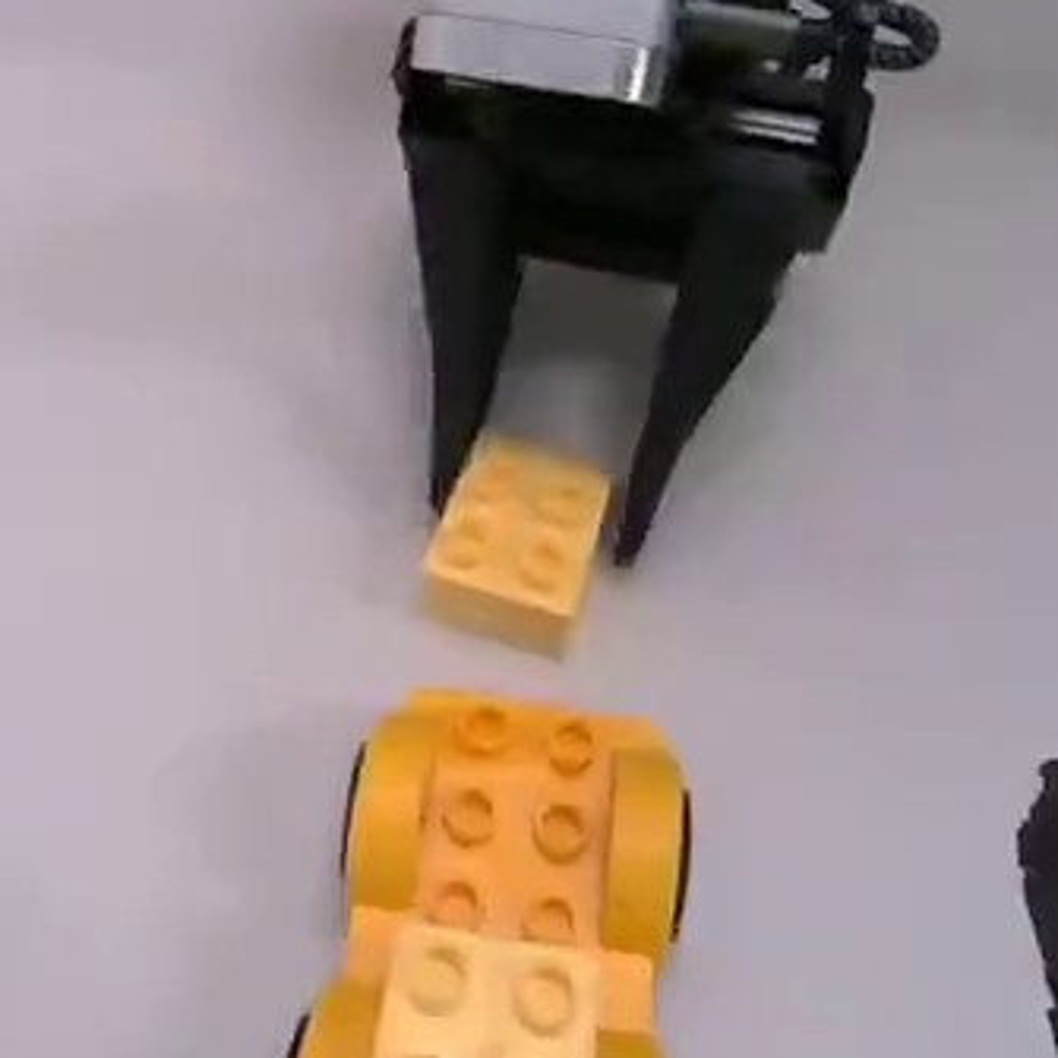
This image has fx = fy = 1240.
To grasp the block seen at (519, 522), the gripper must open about 1.3 inches.
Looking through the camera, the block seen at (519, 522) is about 10.2 inches away.
